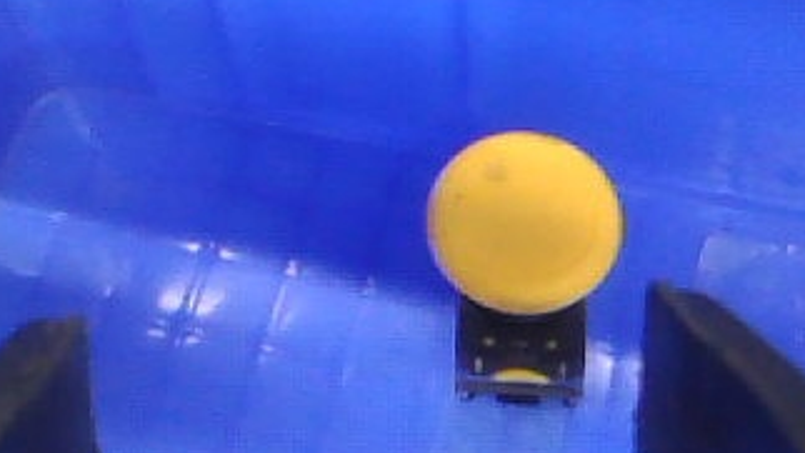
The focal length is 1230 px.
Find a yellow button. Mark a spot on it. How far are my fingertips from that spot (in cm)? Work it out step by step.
Where the fingertips would meet: pixel (371, 397), depth ≈ 11.7 cm
Yellow button: pixel (523, 213), depth ≈ 24.5 cm
Ahead = object depth − fingertip depth = 24.5 − 11.7 = 12.8 cm
Right of the fingertips ≈ 3.4 cm
Down from the fingertips ≈ -0.1 cm
Straight-line distance = √(ahead² + right² + down²) = √(12.8² + 3.4² + (-0.1)²) = 13.2 cm
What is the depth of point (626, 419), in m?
0.298
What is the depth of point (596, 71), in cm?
28.6
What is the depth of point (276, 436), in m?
0.304
